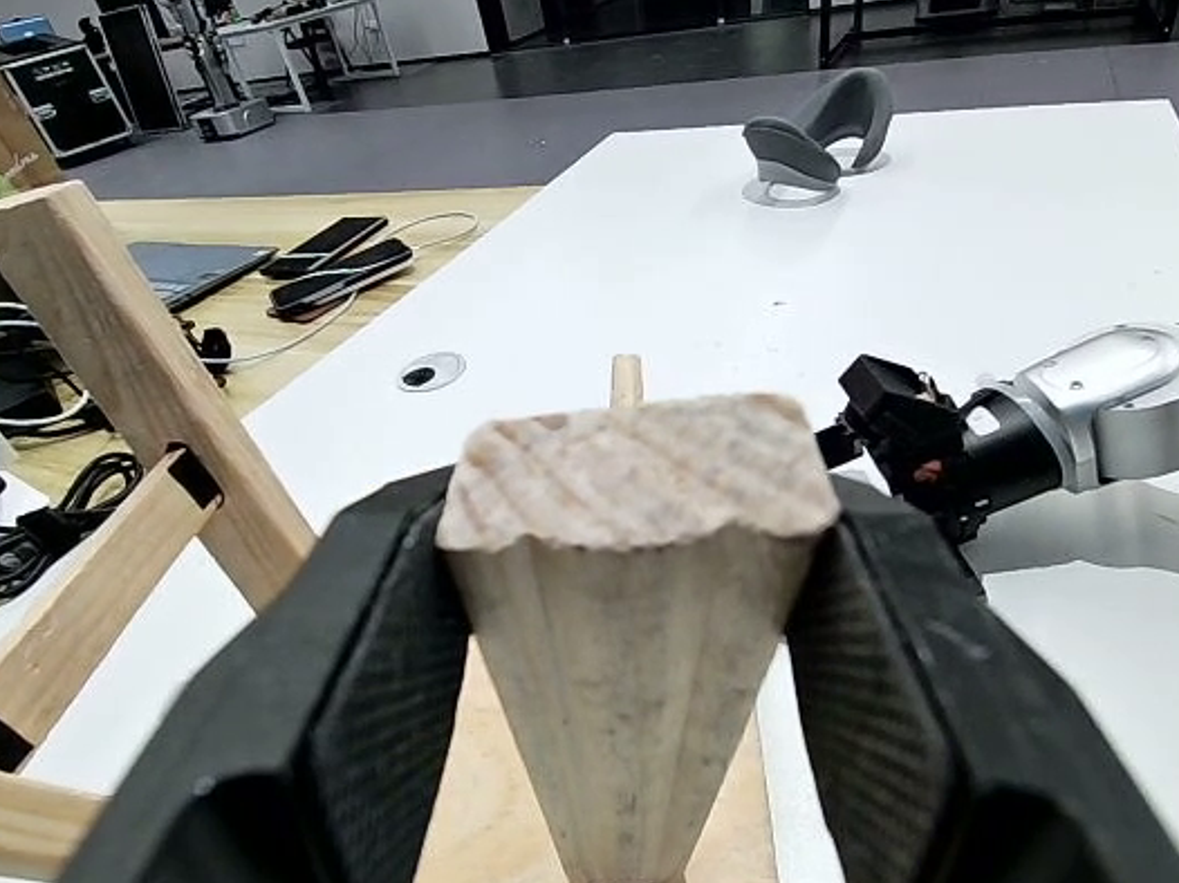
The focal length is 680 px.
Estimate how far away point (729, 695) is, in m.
0.091
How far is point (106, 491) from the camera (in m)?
0.478
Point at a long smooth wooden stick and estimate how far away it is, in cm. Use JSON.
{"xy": [84, 310], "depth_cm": 15.8}
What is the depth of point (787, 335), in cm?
51.7
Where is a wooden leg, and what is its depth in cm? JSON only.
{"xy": [626, 545], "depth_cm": 6.8}
